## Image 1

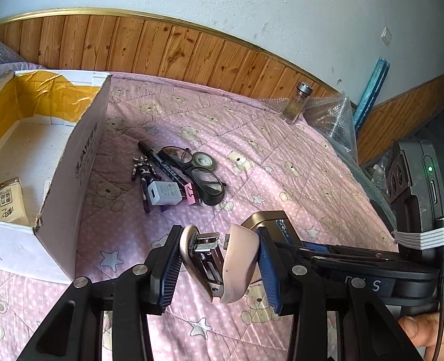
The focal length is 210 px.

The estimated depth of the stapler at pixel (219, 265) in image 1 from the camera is 11 centimeters.
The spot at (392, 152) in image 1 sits 12 centimeters from the camera.
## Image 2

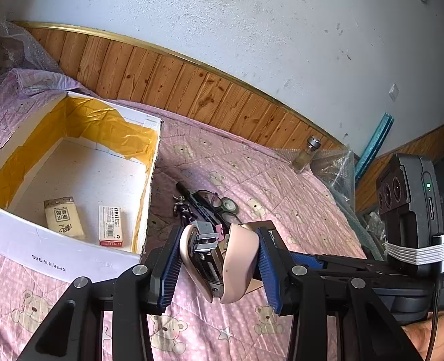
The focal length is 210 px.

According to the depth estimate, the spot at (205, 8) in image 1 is 48 centimeters from the camera.
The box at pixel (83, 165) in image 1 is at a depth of 21 centimeters.
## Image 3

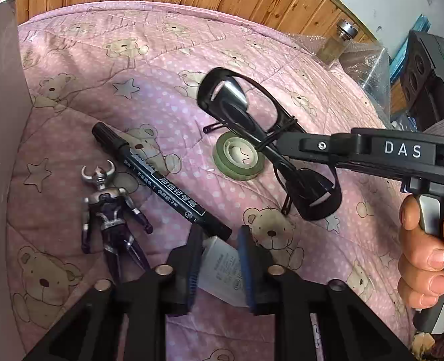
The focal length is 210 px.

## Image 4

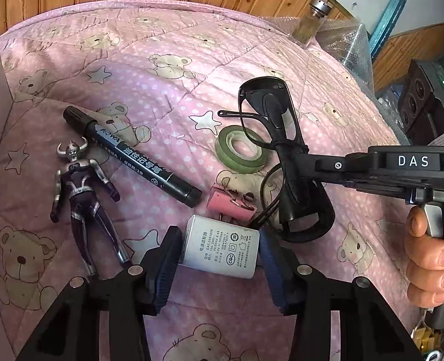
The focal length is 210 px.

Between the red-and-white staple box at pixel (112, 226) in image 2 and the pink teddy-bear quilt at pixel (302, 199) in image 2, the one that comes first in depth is the red-and-white staple box.
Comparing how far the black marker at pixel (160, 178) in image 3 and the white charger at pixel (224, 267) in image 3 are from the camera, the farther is the black marker.
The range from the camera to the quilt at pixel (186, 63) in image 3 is 23 centimeters.
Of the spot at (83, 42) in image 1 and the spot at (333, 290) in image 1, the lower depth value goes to the spot at (333, 290) in image 1.
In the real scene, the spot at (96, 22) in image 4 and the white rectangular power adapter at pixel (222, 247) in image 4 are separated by 41 centimeters, point to point.
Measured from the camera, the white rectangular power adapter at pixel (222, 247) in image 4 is 10 centimeters away.
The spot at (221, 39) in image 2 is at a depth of 58 centimeters.
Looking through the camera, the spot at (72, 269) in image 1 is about 16 centimeters away.
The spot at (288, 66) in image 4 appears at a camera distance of 34 centimeters.
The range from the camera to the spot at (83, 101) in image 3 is 15 centimeters.
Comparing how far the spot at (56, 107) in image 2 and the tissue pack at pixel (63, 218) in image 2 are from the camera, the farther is the spot at (56, 107) in image 2.
